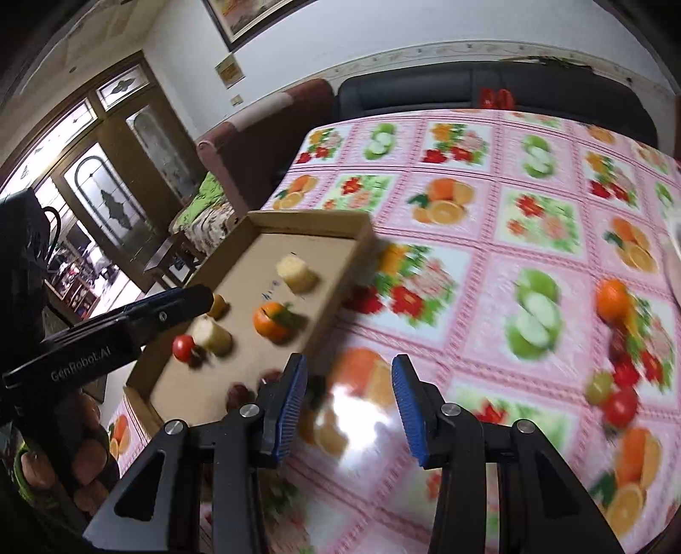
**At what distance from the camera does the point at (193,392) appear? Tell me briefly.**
Roughly 23.0cm from the viewpoint.

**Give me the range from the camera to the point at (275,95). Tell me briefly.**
Somewhere near 116.7cm.

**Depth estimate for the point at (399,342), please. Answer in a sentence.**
That's 20.4cm.

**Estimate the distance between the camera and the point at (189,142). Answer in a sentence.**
Its depth is about 238.4cm.

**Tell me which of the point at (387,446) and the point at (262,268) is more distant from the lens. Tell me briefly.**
Looks like the point at (262,268).

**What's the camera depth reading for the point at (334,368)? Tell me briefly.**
Roughly 20.8cm.

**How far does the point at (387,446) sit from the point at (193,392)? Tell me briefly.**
Around 20.6cm.

